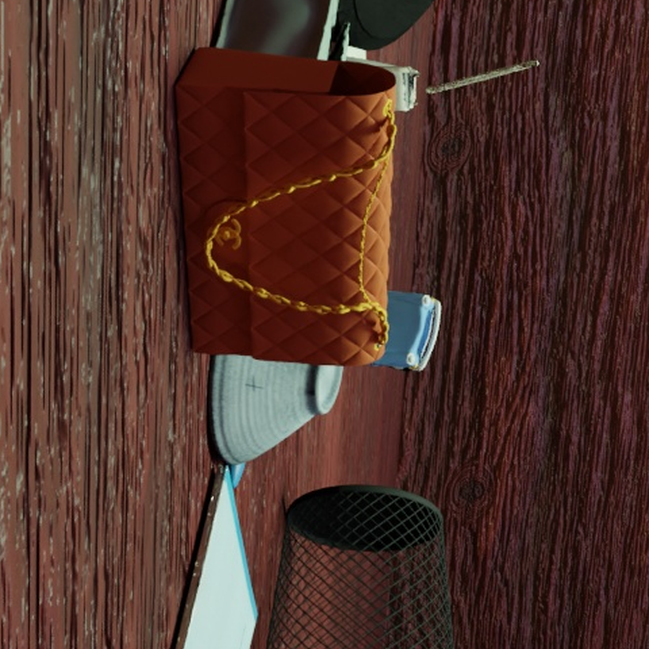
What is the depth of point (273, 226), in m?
0.63
